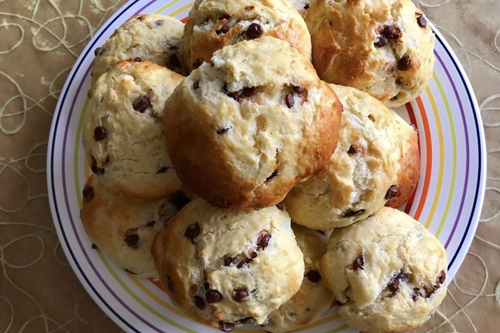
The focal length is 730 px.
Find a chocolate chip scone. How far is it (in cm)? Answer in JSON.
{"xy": [252, 124], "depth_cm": 38.4}
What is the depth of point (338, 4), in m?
0.441
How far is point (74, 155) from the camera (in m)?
0.505
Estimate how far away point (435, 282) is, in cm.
43.7
